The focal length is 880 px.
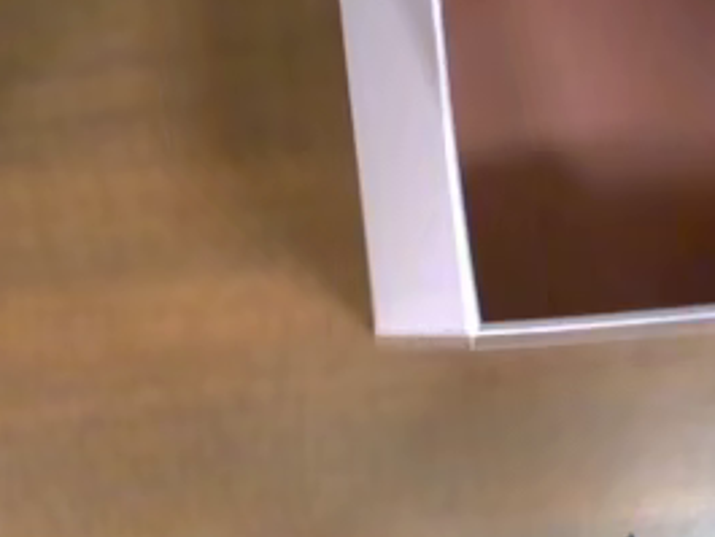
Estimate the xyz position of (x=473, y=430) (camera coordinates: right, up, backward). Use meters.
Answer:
(0.045, -0.066, -0.372)

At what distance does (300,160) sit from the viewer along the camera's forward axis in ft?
1.18

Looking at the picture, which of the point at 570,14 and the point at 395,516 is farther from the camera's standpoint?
the point at 570,14

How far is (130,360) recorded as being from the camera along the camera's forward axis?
334 millimetres

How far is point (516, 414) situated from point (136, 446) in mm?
155

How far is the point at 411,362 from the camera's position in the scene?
0.37 m

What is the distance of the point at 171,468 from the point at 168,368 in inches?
1.54

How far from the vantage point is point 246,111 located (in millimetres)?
356

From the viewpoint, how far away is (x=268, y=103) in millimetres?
359

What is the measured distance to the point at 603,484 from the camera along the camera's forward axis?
386mm

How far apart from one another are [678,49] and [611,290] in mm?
107

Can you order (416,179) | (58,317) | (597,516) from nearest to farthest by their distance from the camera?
(416,179)
(58,317)
(597,516)

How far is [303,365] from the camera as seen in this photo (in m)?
0.35

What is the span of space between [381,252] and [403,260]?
2.3 centimetres

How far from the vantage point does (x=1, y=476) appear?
31.6 centimetres

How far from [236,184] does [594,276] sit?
0.15 meters

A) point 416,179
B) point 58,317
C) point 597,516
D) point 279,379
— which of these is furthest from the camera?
point 597,516

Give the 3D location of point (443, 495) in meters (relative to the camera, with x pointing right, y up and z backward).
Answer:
(0.033, -0.091, -0.366)

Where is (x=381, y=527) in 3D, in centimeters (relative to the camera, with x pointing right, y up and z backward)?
(0.8, -10.4, -35.8)

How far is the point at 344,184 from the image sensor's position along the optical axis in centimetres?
36.5

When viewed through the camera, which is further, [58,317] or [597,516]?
[597,516]

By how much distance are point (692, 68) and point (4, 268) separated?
300 mm

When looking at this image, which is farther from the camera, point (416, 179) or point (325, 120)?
point (325, 120)
